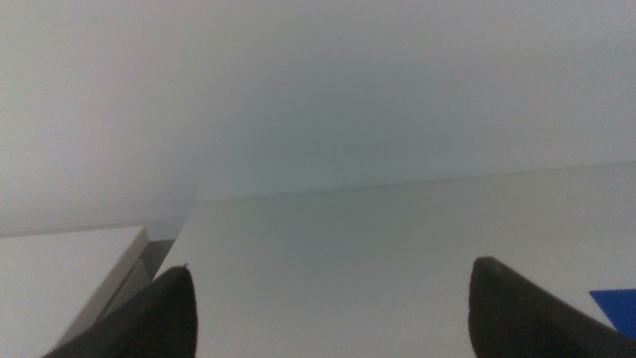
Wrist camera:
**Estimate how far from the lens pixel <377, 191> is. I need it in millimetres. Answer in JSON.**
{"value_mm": 645}

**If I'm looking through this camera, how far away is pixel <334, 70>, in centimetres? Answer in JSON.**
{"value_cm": 59.6}

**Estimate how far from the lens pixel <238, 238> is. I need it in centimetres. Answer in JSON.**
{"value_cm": 56.3}

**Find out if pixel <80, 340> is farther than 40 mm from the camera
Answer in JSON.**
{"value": true}

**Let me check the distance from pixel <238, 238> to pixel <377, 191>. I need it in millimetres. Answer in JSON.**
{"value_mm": 209}

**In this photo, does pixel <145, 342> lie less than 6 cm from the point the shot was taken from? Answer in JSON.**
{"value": false}

